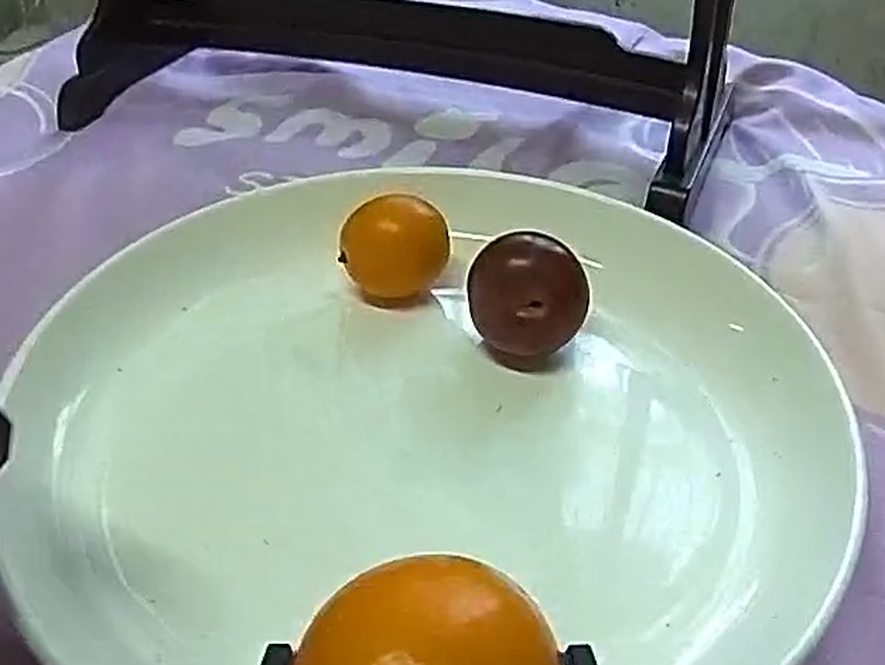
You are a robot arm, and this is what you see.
What is the distance between the small orange seen at (399, 236) and the fruit seen at (430, 664), measured point to point? Give it in centimetres.
21.9

What's the small orange seen at (399, 236)'s width? Give it in centimetres.
3.8

Which has the lower depth value, the fruit seen at (430, 664) or the small orange seen at (399, 236)?
fruit

